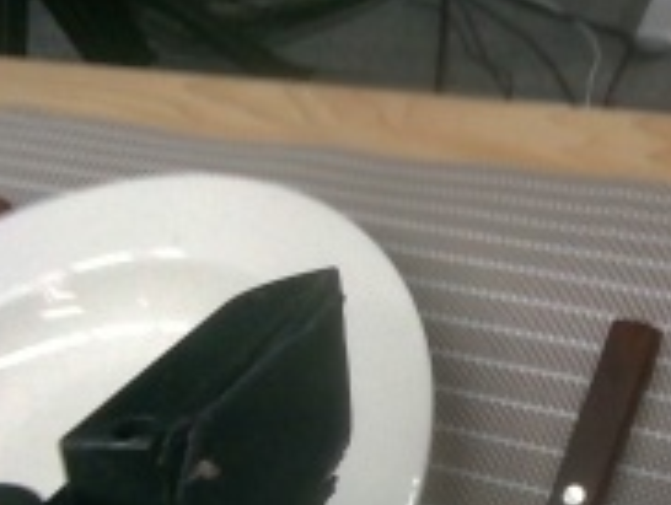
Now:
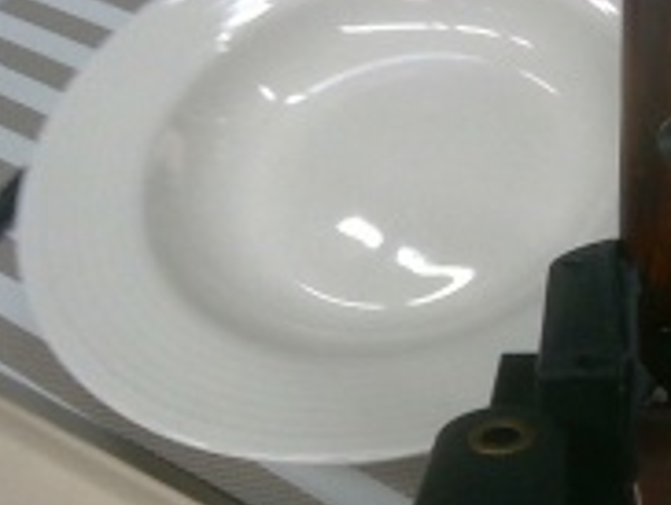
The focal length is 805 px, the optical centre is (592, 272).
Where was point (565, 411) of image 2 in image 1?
on the gripper
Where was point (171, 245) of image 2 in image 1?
out of view
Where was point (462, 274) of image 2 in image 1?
out of view
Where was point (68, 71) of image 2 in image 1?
out of view
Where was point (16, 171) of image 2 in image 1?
out of view
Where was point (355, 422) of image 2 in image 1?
out of view
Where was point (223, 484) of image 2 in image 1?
out of view
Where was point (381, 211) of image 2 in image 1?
out of view
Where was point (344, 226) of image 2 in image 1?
out of view
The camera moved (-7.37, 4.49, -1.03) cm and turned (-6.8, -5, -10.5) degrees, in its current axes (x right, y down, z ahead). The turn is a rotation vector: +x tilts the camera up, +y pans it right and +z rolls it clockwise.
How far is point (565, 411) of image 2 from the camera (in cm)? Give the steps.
In image 1: it moves with the camera, so can't triangulate
Estimated depth: about 7.1 cm
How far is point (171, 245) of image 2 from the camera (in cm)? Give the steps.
In image 1: out of view, so can't triangulate
Estimated depth: about 23.2 cm
